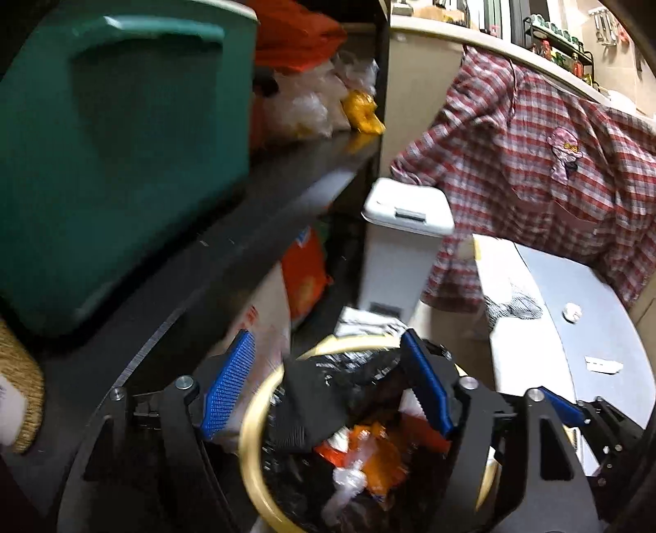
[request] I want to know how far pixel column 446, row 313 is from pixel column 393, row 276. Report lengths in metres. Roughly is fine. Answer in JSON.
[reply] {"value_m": 0.28}
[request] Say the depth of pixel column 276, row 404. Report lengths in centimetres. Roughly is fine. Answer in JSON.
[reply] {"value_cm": 23}
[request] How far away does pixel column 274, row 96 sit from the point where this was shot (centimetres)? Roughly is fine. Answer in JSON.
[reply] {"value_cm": 31}
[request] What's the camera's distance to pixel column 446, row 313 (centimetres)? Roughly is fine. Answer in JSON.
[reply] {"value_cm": 72}
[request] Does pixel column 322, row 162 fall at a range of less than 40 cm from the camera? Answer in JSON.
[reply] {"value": true}
